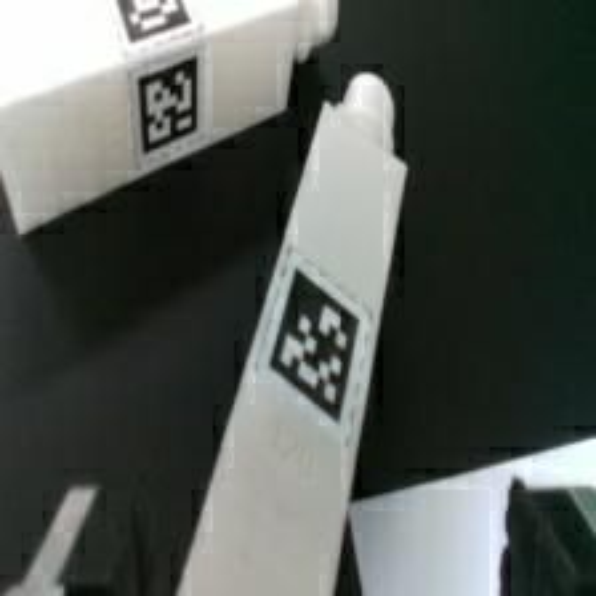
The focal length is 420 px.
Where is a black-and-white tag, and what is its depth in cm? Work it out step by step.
Location: (168, 107)
Edges: (133, 111), (202, 107)
Apparent size = √((202 - 133)² + (111 - 107)²) = 69 px
Actual size ≈ 2.4 cm
Distance = focal length · actual size / apparent size = 420 · 2.4 / 69 = 14.6 cm
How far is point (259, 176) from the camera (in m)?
0.165
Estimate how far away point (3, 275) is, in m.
0.130
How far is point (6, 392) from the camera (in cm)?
12.0
